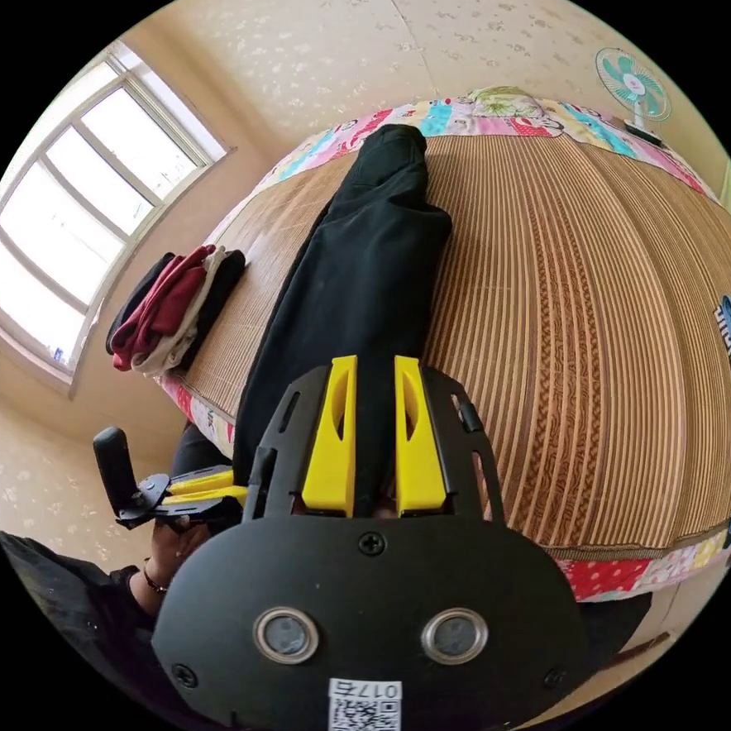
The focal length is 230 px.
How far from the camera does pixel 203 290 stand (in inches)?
15.72

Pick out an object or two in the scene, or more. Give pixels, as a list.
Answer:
- black pants [363,258]
- bed [635,308]

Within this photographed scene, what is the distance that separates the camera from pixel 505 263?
0.697 ft

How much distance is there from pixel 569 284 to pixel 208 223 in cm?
170.5

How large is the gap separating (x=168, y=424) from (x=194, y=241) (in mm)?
1155

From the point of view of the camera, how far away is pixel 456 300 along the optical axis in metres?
0.219

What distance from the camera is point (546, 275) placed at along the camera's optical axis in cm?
18.7

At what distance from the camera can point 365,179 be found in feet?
1.066

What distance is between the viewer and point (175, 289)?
360mm

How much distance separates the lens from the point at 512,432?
15.2 cm

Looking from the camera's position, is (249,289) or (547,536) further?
(249,289)

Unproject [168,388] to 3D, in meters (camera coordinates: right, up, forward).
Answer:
(-0.471, -0.053, 0.437)

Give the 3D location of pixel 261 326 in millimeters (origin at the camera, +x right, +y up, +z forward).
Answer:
(-162, 61, 338)

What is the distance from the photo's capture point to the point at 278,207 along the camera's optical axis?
1.871 feet

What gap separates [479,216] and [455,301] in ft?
0.515

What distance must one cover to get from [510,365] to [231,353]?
0.383m

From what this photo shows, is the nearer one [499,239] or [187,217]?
[499,239]

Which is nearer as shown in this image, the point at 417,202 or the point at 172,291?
the point at 417,202
